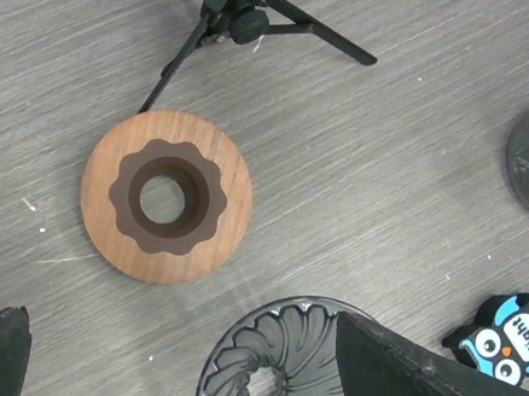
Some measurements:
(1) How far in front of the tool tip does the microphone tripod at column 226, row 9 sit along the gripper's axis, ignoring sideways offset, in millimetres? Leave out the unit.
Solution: 200
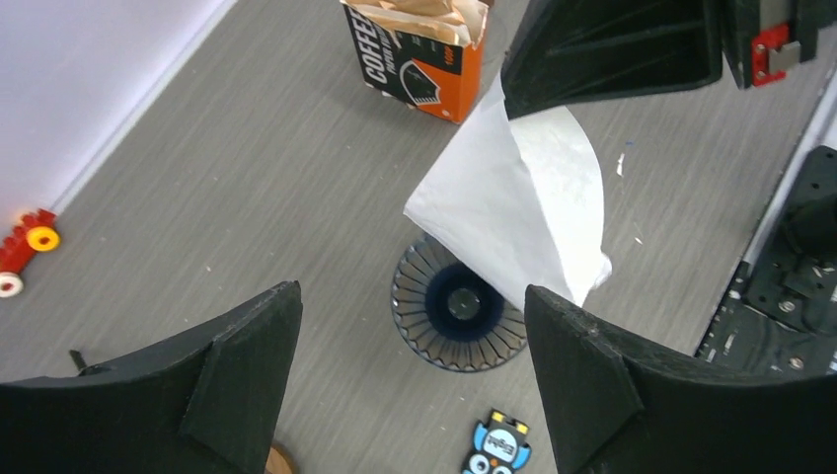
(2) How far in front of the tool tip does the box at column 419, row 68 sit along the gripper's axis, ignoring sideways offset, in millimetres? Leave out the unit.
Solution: 337
